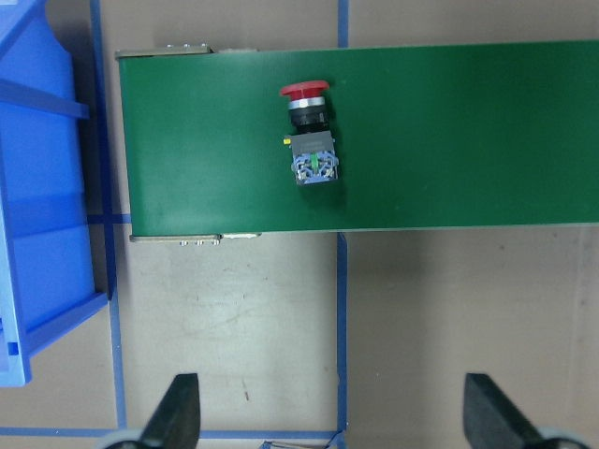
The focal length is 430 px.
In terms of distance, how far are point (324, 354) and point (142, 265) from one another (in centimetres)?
21.0

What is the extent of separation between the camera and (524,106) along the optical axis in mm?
354

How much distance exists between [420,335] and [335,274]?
0.109m

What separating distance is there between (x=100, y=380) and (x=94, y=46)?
34.4cm

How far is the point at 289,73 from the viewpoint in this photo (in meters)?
0.355

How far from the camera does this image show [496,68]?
0.350 m

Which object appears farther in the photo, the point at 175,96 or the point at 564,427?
the point at 564,427

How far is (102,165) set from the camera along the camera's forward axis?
0.436 m

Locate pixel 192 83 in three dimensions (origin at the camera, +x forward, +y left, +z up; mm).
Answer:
(357, 90, 117)

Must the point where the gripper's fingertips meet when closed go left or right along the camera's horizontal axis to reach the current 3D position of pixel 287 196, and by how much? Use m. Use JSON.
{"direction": "left", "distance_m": 0.024}

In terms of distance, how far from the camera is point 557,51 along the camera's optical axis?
1.140ft

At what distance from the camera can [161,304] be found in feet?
1.485

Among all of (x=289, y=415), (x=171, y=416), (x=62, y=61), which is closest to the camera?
(x=171, y=416)

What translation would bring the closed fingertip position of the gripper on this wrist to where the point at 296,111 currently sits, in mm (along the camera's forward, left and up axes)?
(192, 17, 150)

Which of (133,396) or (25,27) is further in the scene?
(133,396)

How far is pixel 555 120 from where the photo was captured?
1.162ft

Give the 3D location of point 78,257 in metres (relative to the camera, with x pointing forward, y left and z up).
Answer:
(0.419, 0.216, -0.030)

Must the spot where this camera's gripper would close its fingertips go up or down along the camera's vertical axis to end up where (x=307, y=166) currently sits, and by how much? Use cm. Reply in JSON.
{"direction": "up", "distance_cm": 10.5}

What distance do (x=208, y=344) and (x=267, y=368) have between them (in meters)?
0.067

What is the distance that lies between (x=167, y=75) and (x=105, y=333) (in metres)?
0.276

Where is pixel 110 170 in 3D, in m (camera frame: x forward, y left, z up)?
(0.436, 0.192, 0.056)

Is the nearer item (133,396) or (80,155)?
(80,155)

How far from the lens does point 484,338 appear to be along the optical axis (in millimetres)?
447

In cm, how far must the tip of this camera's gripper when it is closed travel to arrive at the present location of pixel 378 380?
32.1

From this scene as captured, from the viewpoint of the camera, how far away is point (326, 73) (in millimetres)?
355

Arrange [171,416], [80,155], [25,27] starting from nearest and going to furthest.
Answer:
[171,416] → [25,27] → [80,155]

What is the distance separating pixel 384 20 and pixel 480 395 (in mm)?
372
